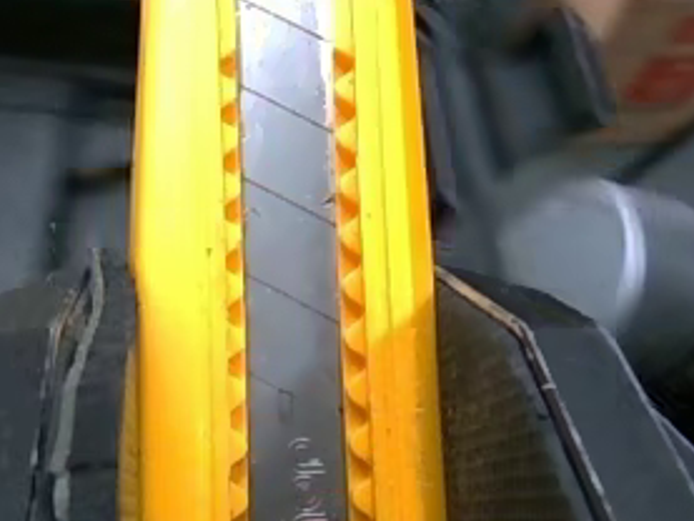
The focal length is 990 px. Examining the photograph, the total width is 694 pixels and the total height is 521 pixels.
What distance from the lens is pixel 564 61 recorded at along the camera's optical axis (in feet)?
0.632

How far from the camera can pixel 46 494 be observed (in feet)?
0.192

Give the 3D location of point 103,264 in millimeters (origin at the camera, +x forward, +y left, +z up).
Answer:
(90, 23, 0)

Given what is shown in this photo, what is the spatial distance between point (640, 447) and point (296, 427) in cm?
3.4

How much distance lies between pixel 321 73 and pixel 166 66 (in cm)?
1.6

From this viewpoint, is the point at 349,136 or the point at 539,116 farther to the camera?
the point at 539,116

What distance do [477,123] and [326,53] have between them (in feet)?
0.336

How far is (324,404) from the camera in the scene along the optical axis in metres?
0.091

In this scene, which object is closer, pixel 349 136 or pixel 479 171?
pixel 349 136

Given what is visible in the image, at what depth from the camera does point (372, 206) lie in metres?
0.095

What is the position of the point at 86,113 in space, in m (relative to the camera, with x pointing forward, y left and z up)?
(0.204, 0.054, 0.031)

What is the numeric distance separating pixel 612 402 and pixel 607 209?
0.327 metres

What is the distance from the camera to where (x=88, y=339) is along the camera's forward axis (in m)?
0.073

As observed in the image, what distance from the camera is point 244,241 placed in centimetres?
9.5

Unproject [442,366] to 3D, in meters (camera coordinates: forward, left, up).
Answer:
(0.088, -0.008, -0.009)

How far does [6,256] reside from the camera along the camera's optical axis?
17.0 centimetres

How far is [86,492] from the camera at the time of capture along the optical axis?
0.059m

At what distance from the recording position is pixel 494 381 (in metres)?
0.075

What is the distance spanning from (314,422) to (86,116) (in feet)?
0.436
